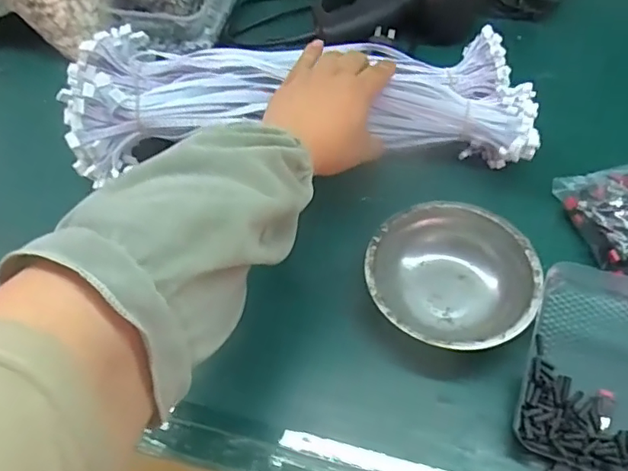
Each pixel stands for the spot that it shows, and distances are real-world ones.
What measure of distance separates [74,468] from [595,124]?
1.834 feet

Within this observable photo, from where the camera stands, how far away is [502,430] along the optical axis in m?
0.389

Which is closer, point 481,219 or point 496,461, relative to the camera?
point 496,461

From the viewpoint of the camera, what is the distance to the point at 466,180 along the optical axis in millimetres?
526

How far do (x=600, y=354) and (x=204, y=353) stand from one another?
279 mm

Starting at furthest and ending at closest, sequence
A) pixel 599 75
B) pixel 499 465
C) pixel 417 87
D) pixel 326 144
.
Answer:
pixel 599 75 → pixel 417 87 → pixel 326 144 → pixel 499 465

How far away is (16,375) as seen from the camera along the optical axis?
20.8 cm

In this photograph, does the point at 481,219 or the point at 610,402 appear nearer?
the point at 610,402

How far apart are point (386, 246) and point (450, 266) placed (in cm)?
6.0

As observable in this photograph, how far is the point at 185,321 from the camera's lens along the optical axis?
0.275 metres

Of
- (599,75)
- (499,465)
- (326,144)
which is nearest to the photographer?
(499,465)

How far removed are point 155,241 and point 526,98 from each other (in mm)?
360

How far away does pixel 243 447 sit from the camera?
0.381m

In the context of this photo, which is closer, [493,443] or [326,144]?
[493,443]

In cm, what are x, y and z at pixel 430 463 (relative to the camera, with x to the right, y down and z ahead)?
(7.9, 15.4, 38.0)

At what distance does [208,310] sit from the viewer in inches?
11.68

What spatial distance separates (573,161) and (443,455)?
0.320m

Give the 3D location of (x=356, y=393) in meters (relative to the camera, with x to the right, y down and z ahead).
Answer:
(0.032, 0.118, 0.422)

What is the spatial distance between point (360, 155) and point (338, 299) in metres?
0.121

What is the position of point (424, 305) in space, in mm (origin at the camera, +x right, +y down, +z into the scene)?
(87, 55, 444)

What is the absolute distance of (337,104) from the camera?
0.443 meters

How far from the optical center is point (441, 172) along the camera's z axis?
0.527 meters

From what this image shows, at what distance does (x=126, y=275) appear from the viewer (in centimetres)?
24.5
